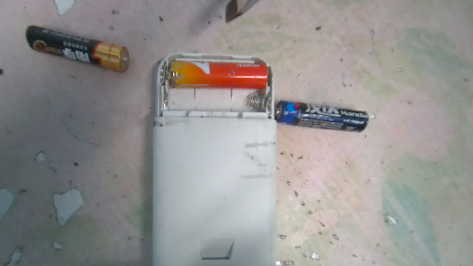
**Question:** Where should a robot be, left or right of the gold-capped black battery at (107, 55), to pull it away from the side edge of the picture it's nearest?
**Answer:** Right

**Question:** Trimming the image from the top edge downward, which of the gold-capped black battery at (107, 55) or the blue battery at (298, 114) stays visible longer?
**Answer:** The blue battery

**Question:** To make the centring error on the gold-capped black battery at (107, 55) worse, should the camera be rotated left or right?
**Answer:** Right

